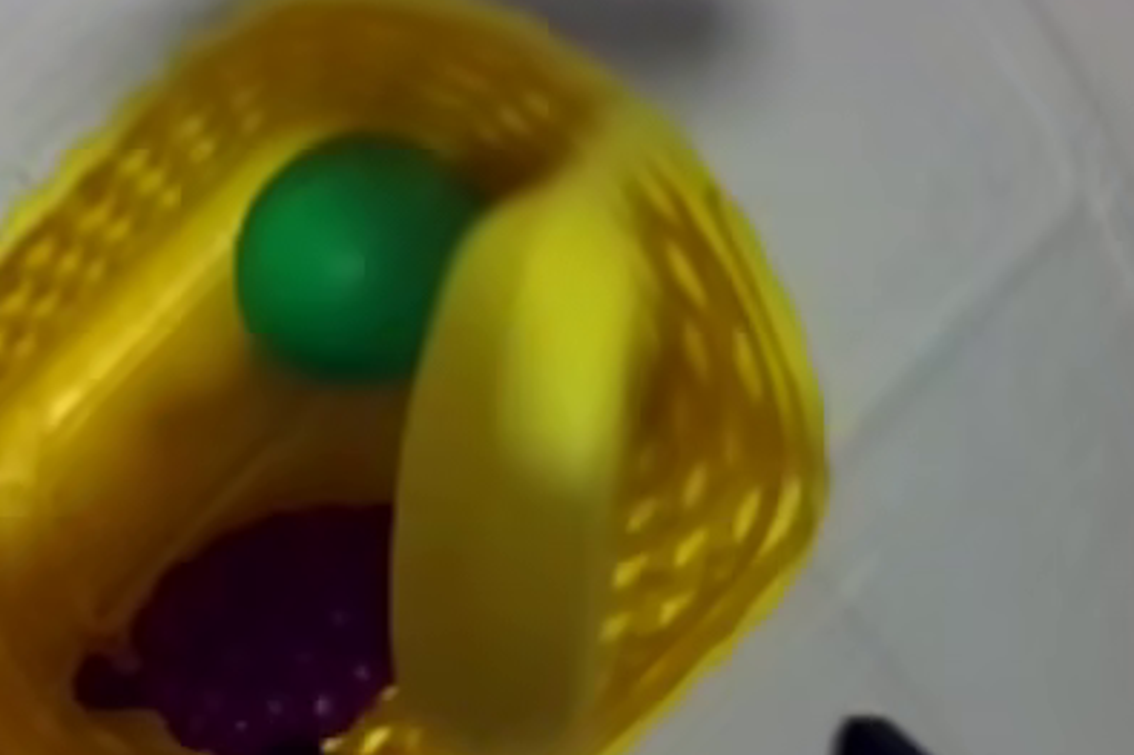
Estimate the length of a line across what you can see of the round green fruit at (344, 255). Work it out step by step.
True size: about 5.9 cm
Edge pixels: (296, 367), (396, 138)
Apparent size = sqrt((396 - 296)^2 + (367 - 138)^2) = 250 px
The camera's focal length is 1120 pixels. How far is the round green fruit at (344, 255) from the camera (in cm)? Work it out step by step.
Depth = focal length * true size / apparent size = 1120 * 5.9 / 250 = 26.4 cm
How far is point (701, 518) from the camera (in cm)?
28.1
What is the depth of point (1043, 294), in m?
0.37
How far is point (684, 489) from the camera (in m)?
0.29
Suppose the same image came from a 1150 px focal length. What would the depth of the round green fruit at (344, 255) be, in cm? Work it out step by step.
Depth = focal length * true size / apparent size = 1150 * 5.9 / 250 = 27.1 cm
